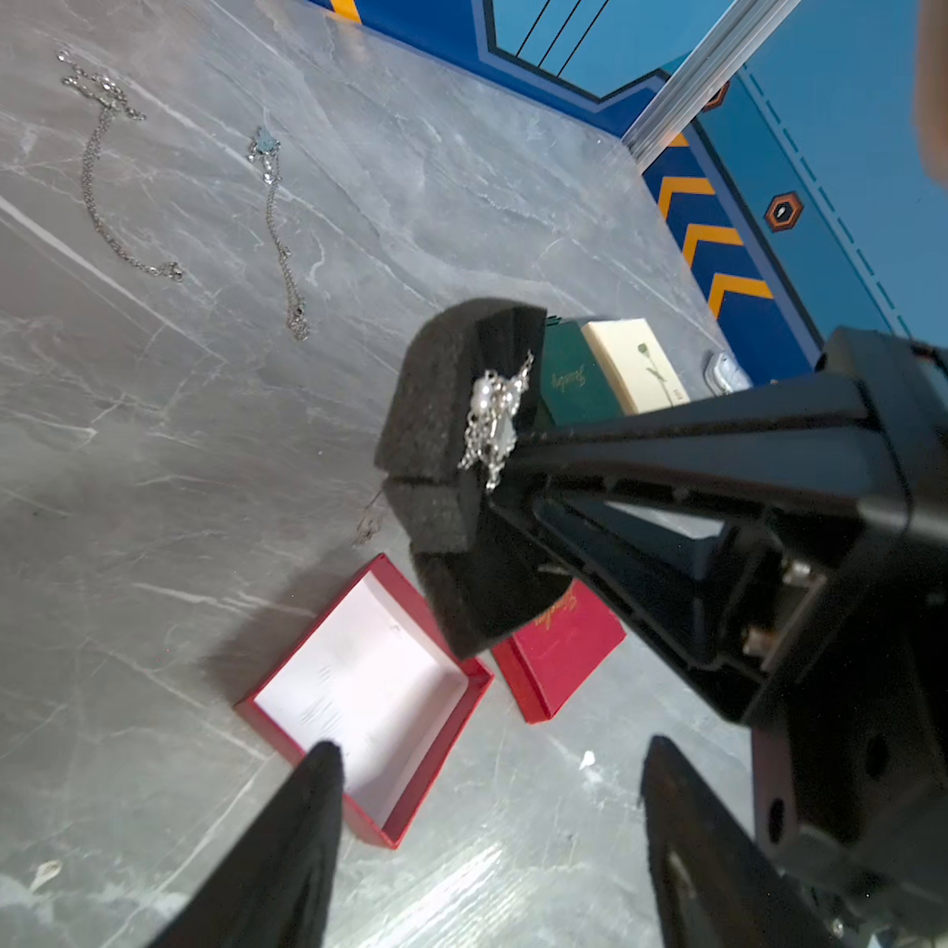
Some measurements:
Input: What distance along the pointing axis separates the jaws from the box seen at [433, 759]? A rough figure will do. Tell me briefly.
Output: 0.10 meters or so.
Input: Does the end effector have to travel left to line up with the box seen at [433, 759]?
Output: Yes
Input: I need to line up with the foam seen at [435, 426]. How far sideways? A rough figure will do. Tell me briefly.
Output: Best guess: 0.01 meters left.
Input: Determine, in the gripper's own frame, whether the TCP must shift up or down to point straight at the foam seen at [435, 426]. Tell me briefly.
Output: Move up.
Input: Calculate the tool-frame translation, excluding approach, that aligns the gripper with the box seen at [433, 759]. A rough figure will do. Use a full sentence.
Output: It's 0.03 meters left and 0.13 meters down in the gripper's frame.
